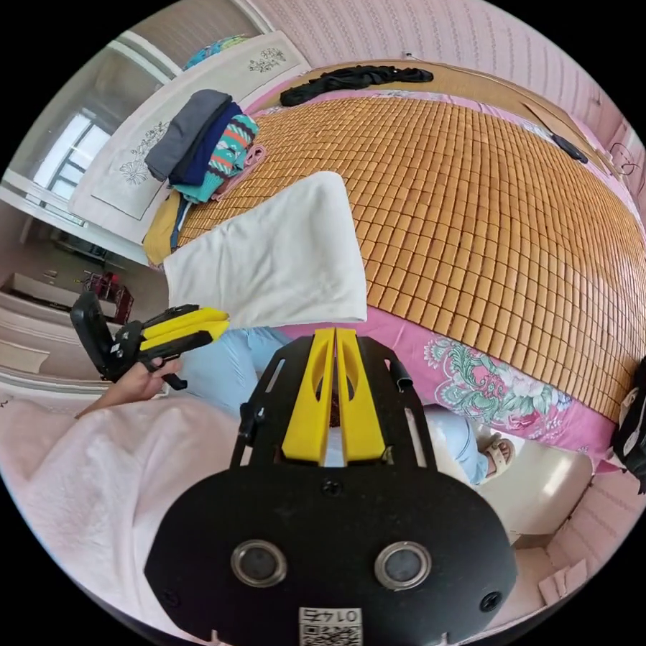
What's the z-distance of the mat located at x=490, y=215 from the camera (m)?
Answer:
The camera depth at the mat located at x=490, y=215 is 0.257m.
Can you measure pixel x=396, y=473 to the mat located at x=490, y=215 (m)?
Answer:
A string stretched from pixel x=396, y=473 to the mat located at x=490, y=215 would measure 0.430m.
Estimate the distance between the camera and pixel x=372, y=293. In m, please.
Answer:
The range from the camera to pixel x=372, y=293 is 0.320m.
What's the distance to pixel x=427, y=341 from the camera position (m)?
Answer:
In this image, the depth of pixel x=427, y=341 is roughly 0.270m.
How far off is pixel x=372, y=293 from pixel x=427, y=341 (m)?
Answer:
The vector from pixel x=427, y=341 to pixel x=372, y=293 has a length of 0.116m.
